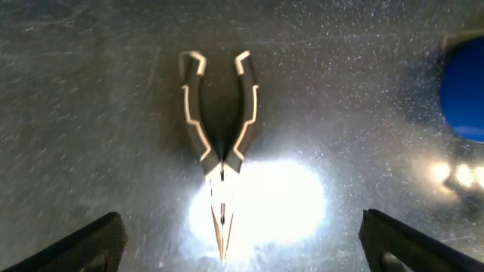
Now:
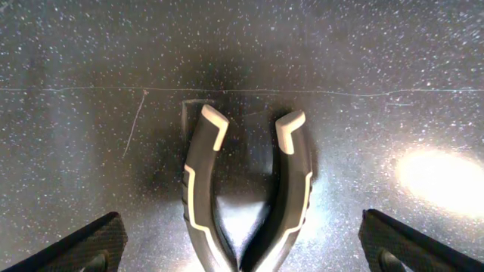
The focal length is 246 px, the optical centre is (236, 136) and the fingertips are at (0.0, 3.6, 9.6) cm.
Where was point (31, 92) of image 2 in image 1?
[95, 54]
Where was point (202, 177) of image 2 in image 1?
[192, 90]
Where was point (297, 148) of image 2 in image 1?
[245, 70]
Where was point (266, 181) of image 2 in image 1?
[234, 100]
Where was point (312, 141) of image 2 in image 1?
[259, 72]
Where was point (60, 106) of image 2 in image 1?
[111, 61]
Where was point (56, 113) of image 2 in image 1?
[108, 65]
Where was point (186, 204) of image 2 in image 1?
[184, 108]
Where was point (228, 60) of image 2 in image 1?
[203, 27]
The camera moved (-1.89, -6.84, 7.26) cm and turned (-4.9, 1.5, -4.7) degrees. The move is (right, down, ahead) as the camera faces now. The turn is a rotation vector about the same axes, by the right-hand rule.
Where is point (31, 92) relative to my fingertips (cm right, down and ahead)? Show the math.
Match in image 1: (95, 54)
Lens distortion: small
With the camera's turn undone = (95, 54) rotated by (4.9, -1.5, 4.7) degrees = (90, 16)
Shift in y = 16 - 92 = -76 px
Pixels from centre = 16 - 136 = -120 px
Depth = (focal length × move down - pixels from centre × move ahead) / shift = (246 × (-6.84) - (-120) × 7.26) / (-76) = (-1682.64 - (-871.2)) / (-76) = -811.44 / (-76) = 10.7 cm
Right of the camera ≈ -9.1 cm
Down from the camera ≈ -1.9 cm
From the fingertips = (right, down, depth) - fingertips = (-9.1, -1.9, 10.7) - (0.0, 3.6, 9.6) = (-9.1, -5.5, 1.1) cm
Between the fingers? no
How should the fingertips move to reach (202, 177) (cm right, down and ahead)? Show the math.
Match in image 1: (192, 90)
Lens distortion: small
With the camera's turn undone = (192, 90) rotated by (4.9, -1.5, 4.7) degrees = (189, 64)
Shift in y = 64 - 177 = -113 px
Pixels from centre = 64 - 136 = -72 px
Depth = (focal length × move down - pixels from centre × move ahead) / shift = (246 × (-6.84) - (-72) × 7.26) / (-113) = (-1682.64 - (-522.72)) / (-113) = -1159.92 / (-113) = 10.3 cm
Right of the camera = (x - centre x) × depth / focal length = (202 - 236) × 10.3 / 246 = -1.4 cm
Down from the camera = (y - centre y) × depth / focal length = (177 - 136) × 10.3 / 246 = 1.7 cm
From the fingertips = (right, down, depth) - fingertips = (-1.4, 1.7, 10.3) - (0.0, 3.6, 9.6) = (-1.4, -1.9, 0.7) cm
Between the fingers? maybe
